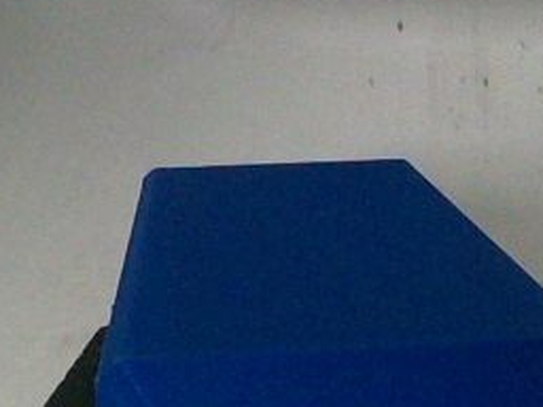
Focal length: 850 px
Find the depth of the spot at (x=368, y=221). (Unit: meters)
around 0.105 m

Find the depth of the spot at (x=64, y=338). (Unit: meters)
around 0.239 m

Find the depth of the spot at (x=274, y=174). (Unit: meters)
around 0.125 m

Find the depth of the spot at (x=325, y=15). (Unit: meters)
around 0.230 m

